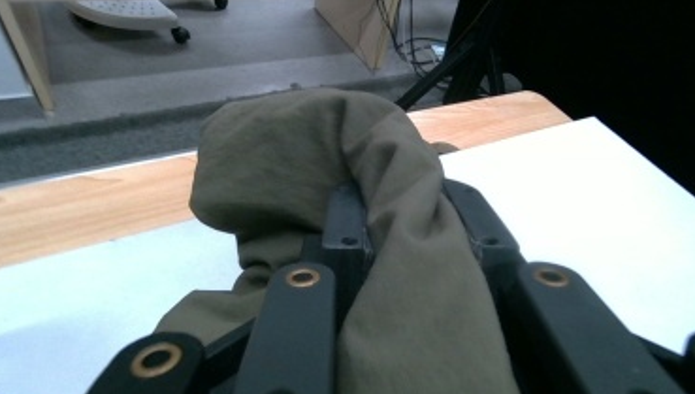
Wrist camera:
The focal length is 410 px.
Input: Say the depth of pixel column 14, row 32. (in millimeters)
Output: approximately 1049 mm
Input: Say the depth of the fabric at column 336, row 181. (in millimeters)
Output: approximately 114 mm
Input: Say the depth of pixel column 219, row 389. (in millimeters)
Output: approximately 66 mm
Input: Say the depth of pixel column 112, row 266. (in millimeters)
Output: approximately 293 mm
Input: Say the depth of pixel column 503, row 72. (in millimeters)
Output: approximately 1499 mm
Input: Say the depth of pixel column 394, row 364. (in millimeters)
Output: approximately 61 mm
